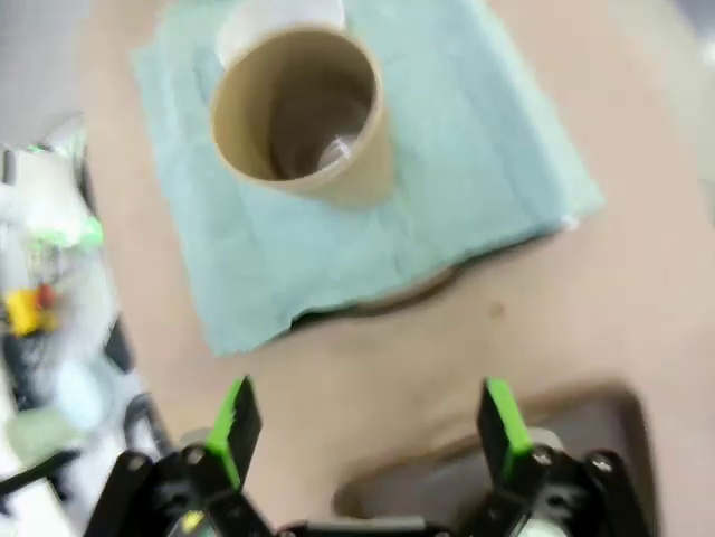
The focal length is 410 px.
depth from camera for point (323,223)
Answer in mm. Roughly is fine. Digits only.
326
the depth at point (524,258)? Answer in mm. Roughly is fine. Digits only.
305
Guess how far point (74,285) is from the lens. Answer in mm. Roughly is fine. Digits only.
574
